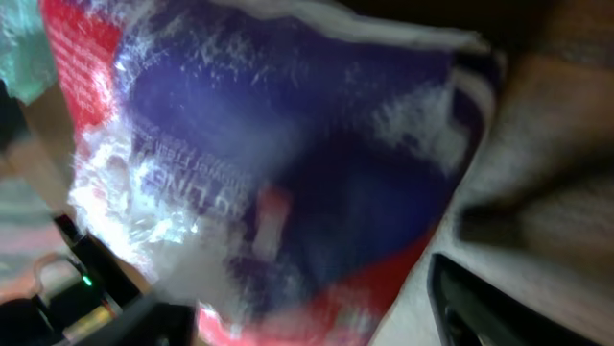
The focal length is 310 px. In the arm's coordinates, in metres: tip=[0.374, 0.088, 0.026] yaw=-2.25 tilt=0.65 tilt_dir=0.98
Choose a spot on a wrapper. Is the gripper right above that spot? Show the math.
Wrapper: pixel (282, 118)
Going straight down, the gripper lands at: (362, 225)
Offset right in the picture ≈ 0.001 m
Offset up in the picture ≈ 0.056 m
Picture right, in the arm's axes = (cos(yaw), sin(yaw)) = (cos(-2.25), sin(-2.25)) = (-0.628, -0.778)
Picture up, in the arm's axes = (-sin(yaw), cos(yaw)) = (0.778, -0.628)
Move = offset right × picture right + offset up × picture up = 0.001 × (-0.628, -0.778) + 0.056 × (0.778, -0.628) = (0.043, -0.036) m
Target = tip + move = (0.374, 0.088) + (0.043, -0.036) = (0.417, 0.052) m
Distance to move = √(0.043² + (-0.036)²) = 0.056 m
Lined up (within 0.02 m)? 0.056 ≥ 0.02, so no
